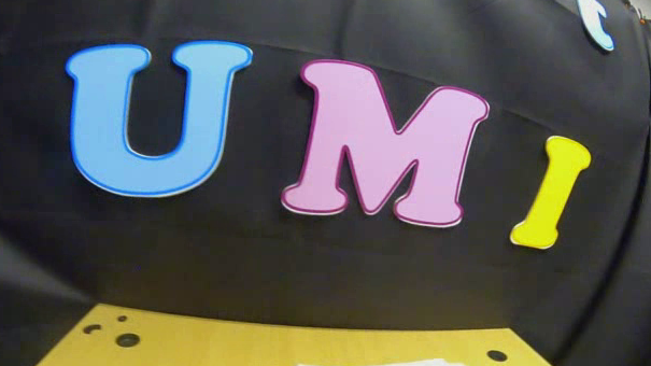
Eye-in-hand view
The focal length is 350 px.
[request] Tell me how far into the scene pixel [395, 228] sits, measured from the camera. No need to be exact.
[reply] 65 cm
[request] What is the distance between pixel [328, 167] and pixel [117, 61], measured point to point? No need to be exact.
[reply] 44 cm
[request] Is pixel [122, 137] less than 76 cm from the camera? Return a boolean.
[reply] True
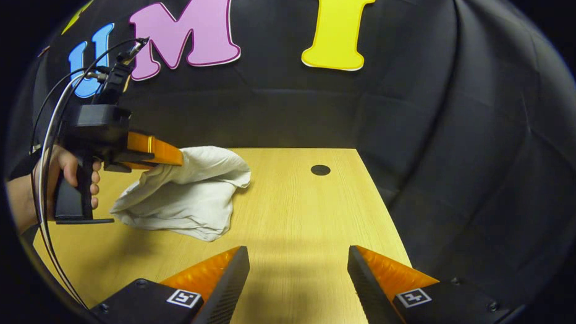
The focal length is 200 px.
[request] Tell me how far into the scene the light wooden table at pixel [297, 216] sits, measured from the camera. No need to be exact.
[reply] 39 cm
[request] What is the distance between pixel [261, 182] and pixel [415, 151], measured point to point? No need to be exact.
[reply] 51 cm
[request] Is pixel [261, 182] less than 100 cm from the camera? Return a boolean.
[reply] True
